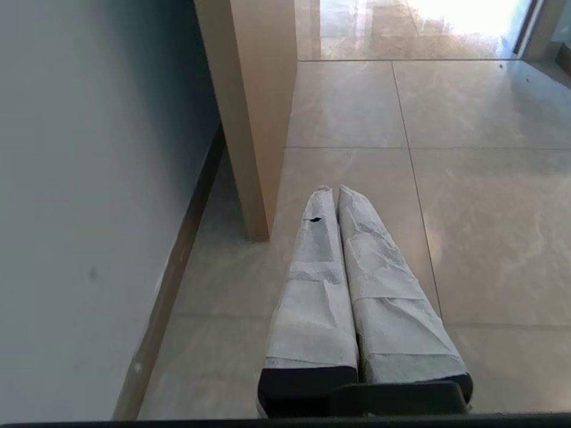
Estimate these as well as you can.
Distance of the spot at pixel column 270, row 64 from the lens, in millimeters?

963 millimeters.

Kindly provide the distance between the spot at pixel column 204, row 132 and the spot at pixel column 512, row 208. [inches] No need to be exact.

35 inches.

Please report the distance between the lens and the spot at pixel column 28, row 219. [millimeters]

481 millimeters.

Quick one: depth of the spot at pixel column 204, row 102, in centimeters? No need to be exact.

114 centimeters.

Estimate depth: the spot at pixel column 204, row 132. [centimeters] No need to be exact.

114 centimeters.

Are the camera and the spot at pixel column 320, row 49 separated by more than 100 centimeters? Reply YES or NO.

YES.

